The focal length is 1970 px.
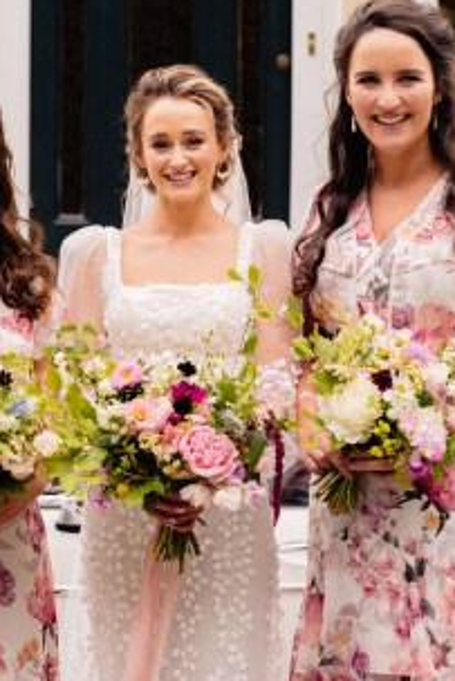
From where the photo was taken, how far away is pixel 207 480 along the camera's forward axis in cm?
403

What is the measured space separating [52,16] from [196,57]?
694 mm

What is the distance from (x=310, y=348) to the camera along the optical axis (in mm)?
4233

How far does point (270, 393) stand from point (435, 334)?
0.39 metres

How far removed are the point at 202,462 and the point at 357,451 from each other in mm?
325

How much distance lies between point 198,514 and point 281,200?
516cm

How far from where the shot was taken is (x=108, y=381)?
404cm

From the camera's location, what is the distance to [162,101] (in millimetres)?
4437

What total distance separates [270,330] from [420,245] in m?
0.40

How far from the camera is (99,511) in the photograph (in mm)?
4466

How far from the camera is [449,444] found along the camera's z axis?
4.04 metres

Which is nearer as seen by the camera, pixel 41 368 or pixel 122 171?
pixel 41 368

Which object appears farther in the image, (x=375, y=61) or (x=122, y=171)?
(x=122, y=171)

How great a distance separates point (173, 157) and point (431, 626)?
118cm

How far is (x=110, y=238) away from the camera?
4567 millimetres

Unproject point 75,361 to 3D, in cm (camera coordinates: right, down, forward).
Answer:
(-32, 4, 411)

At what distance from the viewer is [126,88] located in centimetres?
929

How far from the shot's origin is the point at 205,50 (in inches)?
364

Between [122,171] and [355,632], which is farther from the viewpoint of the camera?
[122,171]

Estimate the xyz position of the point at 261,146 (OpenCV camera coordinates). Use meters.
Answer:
(0.16, -0.90, 9.20)

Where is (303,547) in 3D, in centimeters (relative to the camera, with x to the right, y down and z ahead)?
(20, 55, 524)
